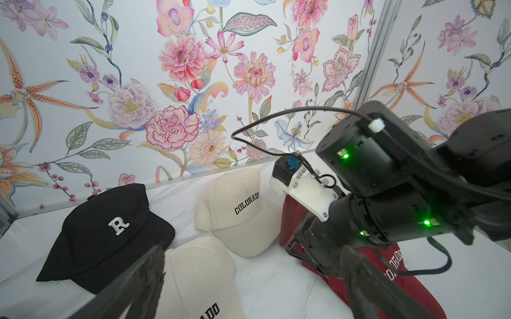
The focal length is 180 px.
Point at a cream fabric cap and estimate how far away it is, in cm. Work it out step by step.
Position in the image: (237, 214)
Endpoints: (206, 187), (279, 232)
Apparent span = √((279 - 206)² + (232 - 187)²) = 86 px
True span ≈ 20.5 cm
Distance = focal length · true span / apparent span = 180 · 20.5 / 86 = 42.9 cm
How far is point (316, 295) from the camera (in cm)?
34.1
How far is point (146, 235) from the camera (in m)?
0.399
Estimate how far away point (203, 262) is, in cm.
28.1
